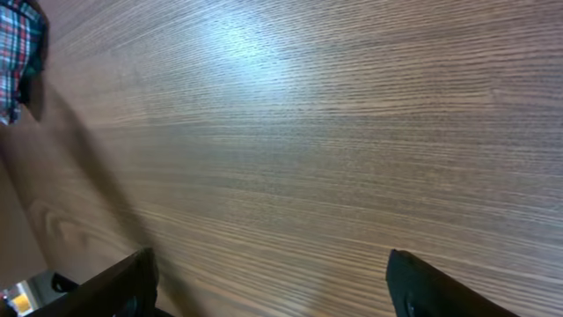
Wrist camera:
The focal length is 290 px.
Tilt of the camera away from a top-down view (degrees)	36
